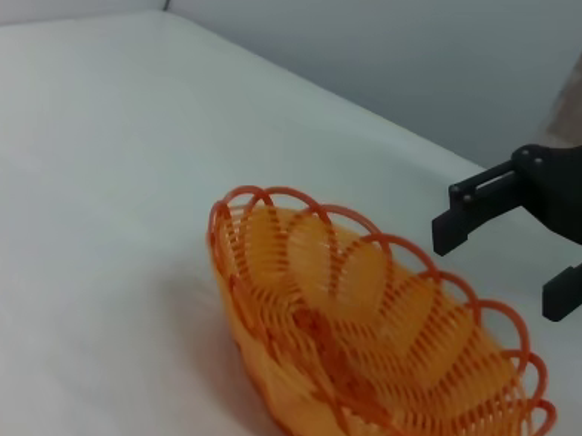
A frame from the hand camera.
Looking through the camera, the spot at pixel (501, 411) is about 0.366 metres away.
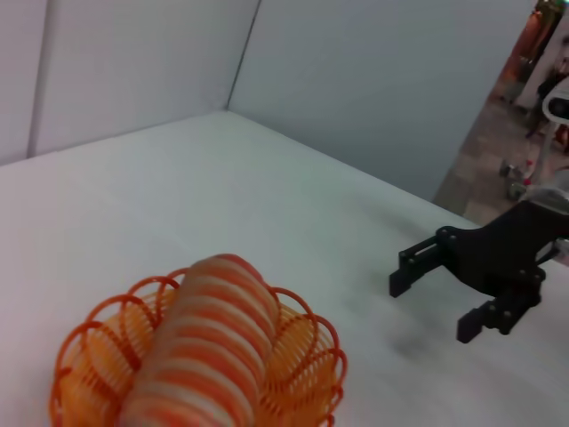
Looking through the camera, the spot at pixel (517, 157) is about 3.904 metres away.
